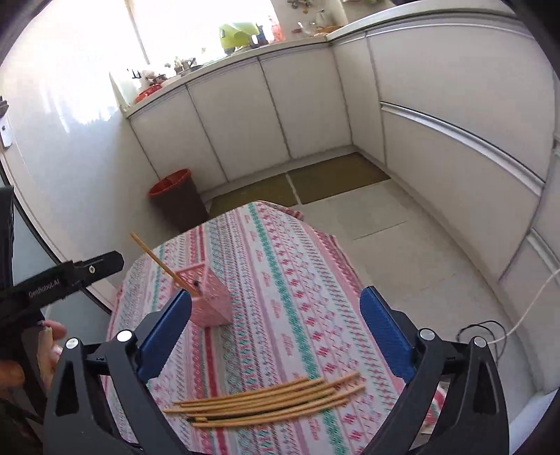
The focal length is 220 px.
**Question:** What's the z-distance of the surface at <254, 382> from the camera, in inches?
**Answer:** 10.4 in

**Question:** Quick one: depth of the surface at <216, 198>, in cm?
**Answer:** 132.1 cm

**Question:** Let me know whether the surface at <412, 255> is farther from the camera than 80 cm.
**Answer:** No

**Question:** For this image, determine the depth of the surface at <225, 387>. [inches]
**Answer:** 10.5 in

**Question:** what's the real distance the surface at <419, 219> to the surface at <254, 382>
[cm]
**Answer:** 81.0 cm

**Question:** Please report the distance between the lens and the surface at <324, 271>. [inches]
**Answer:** 15.3 in

